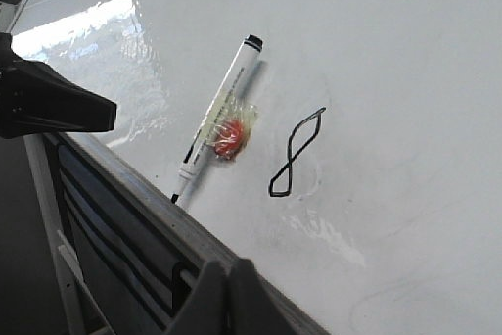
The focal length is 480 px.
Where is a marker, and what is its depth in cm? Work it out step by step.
Position in the image: (239, 72)
Opposite edges: (174, 201), (257, 37)
Span in pixels = sqrt((257 - 174)^2 + (201 - 37)^2) = 184 px
Physical span: about 14.5 cm
Depth = focal length * physical span / span in pixels = 480 * 14.5 / 184 = 37.8 cm
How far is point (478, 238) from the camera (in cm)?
24.0
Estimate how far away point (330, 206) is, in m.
0.30
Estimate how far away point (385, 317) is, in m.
0.26
